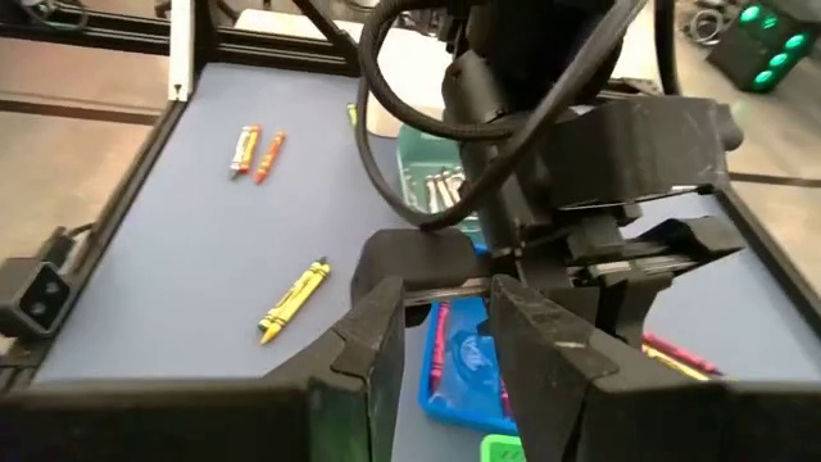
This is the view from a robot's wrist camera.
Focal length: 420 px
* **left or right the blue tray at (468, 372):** right
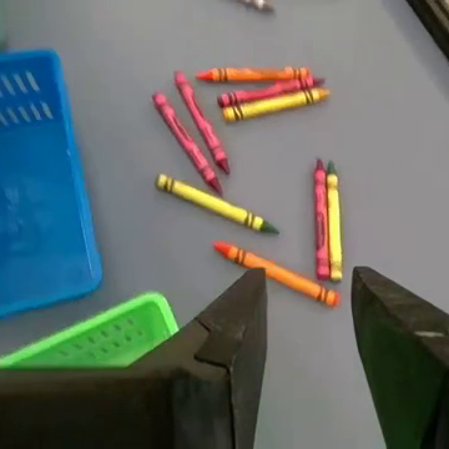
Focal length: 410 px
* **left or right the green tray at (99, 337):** left
